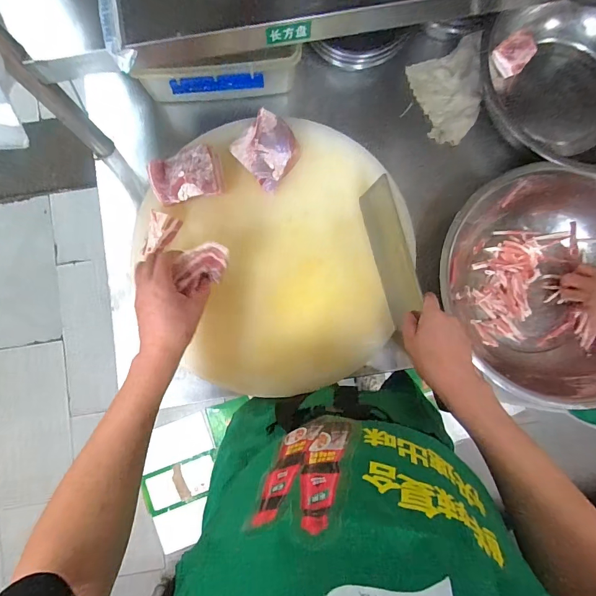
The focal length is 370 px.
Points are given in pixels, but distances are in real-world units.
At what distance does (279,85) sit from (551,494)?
0.72 metres

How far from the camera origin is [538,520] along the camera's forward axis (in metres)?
0.39

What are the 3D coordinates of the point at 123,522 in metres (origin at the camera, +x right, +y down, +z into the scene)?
(-0.182, 0.234, 0.387)

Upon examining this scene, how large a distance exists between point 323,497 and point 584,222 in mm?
679

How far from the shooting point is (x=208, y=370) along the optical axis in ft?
1.94

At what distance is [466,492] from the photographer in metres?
0.34

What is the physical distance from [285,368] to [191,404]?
3.251 feet

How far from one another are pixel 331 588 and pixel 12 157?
191.8 centimetres

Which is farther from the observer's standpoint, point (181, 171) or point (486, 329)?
point (486, 329)

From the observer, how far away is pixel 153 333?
46.1 centimetres

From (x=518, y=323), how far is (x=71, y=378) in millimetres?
1587

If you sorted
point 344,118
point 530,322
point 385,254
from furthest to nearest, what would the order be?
point 344,118 > point 530,322 > point 385,254

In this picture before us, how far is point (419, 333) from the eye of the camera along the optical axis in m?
0.49

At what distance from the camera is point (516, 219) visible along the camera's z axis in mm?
677

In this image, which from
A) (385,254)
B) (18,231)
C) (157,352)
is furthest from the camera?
(18,231)

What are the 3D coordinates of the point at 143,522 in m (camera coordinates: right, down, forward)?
(-0.579, 0.841, 1.393)

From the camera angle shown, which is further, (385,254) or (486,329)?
(486,329)

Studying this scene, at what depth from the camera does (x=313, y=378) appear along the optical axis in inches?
23.76

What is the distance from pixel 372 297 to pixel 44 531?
1.612 feet

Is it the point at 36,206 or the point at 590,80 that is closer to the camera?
the point at 590,80

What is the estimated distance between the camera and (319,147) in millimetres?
613

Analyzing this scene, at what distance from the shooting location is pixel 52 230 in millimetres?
1526

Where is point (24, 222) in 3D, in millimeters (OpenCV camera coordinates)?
(-1120, -308, 1524)
